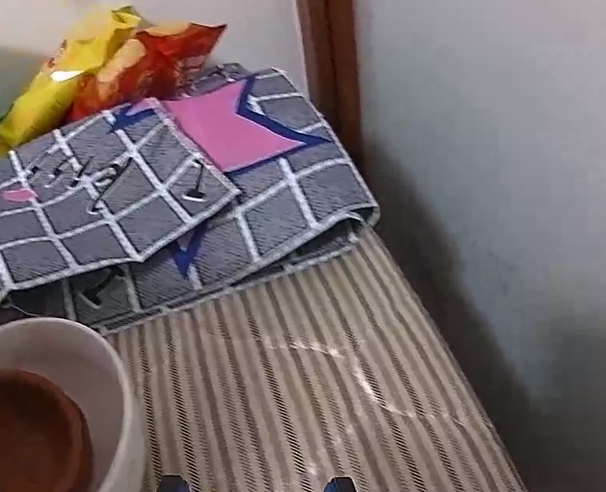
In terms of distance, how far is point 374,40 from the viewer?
19.18 inches

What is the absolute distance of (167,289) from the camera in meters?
0.285

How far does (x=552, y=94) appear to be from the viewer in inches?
10.84

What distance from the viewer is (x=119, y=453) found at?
14.7 cm

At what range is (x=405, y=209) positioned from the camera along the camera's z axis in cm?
54.1

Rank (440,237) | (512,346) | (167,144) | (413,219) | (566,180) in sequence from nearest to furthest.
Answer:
(566,180)
(167,144)
(512,346)
(440,237)
(413,219)

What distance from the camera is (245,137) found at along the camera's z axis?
32.9cm

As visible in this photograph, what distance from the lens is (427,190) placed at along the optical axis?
0.485 metres

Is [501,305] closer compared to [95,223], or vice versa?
[95,223]

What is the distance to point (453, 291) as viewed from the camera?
1.563 ft

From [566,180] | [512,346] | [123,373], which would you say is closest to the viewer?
[123,373]

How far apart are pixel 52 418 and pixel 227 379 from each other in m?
0.093

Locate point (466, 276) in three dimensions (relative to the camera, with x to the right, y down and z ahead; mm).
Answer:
(157, 24, 447)

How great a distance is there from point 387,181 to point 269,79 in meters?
0.237

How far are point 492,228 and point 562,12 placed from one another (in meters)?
0.199

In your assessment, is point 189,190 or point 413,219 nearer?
point 189,190

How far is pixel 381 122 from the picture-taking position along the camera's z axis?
53.8 centimetres

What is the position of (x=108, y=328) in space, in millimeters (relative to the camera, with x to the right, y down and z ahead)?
(-116, 46, 269)

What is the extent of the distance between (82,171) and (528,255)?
334mm

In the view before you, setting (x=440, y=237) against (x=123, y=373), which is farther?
(x=440, y=237)

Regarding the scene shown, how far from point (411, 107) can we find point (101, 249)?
1.070ft

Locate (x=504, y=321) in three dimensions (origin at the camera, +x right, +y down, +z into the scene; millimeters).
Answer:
(178, 58, 398)

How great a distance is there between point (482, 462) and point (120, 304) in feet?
0.719
